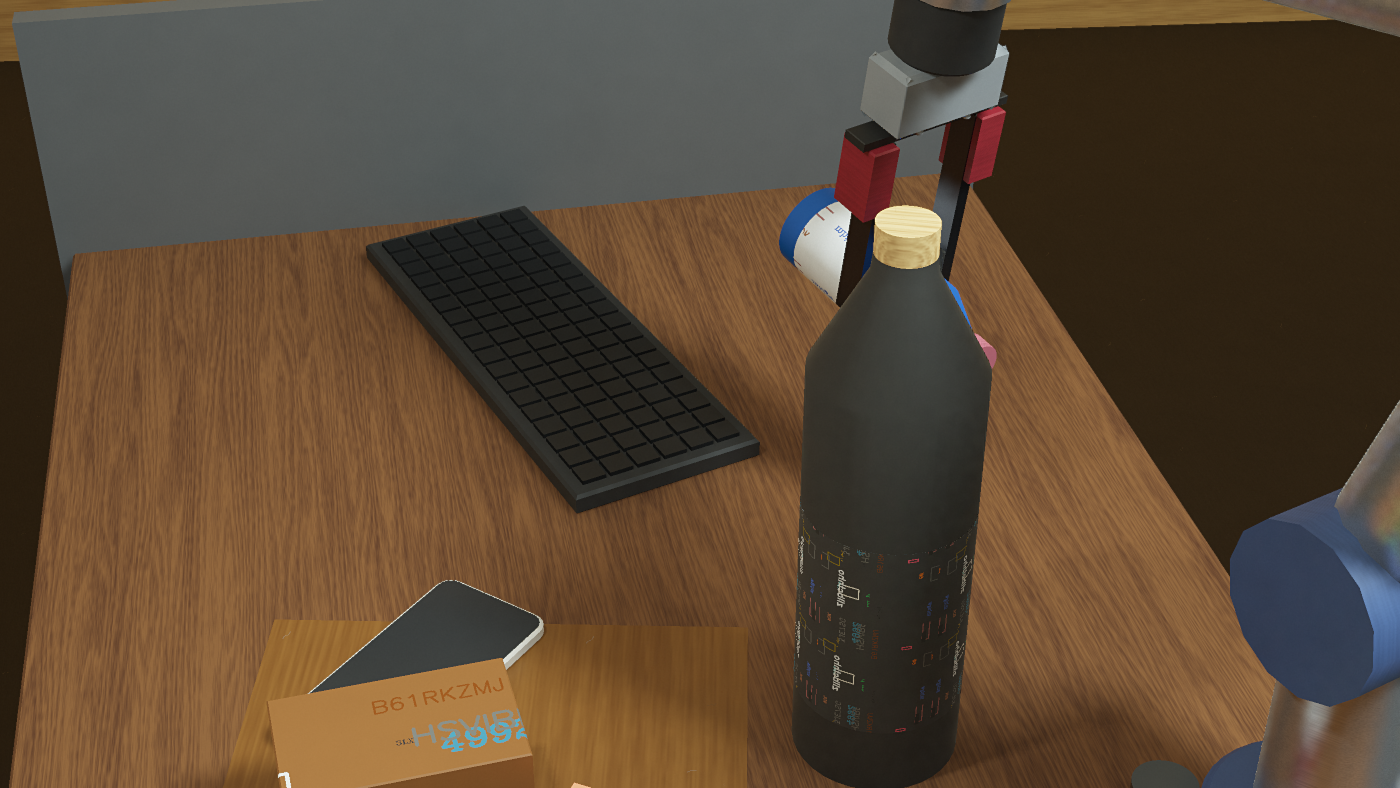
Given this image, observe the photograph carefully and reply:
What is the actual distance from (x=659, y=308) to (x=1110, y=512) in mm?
371

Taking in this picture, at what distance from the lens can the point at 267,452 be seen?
4.226 ft

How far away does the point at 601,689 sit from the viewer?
3.613ft

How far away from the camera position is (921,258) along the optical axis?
897mm

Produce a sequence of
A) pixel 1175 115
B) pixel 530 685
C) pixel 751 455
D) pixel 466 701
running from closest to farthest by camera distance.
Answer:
pixel 466 701 → pixel 530 685 → pixel 751 455 → pixel 1175 115

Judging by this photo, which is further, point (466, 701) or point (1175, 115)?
point (1175, 115)

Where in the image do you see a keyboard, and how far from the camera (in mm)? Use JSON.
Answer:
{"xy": [560, 358], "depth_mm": 1350}

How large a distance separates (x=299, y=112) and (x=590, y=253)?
237 millimetres

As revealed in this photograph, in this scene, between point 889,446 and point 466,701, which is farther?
point 466,701

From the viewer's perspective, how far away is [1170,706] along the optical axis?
3.582 ft

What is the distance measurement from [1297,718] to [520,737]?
36.2 cm

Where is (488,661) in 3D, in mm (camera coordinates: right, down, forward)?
(-106, 134, 1002)

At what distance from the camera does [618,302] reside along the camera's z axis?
141.7 cm

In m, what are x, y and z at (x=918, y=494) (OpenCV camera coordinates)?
(0.102, 0.047, 0.933)

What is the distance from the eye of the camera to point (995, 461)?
128.1 centimetres

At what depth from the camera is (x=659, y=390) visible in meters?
1.32

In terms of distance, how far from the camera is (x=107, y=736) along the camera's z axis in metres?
1.07

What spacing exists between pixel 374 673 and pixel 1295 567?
50.0 cm
